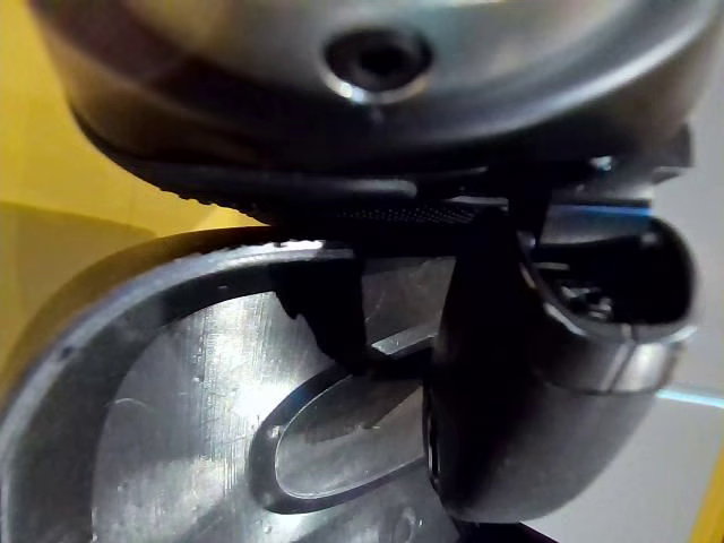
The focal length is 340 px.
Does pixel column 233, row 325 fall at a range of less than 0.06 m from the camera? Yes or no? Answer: No.
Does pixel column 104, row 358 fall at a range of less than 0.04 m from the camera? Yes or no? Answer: No.
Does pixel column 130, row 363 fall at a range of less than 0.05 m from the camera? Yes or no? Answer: No.
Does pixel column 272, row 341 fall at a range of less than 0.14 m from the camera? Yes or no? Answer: Yes.
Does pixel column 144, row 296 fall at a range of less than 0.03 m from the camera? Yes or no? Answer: No.
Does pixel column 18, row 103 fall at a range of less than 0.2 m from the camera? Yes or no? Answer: Yes.
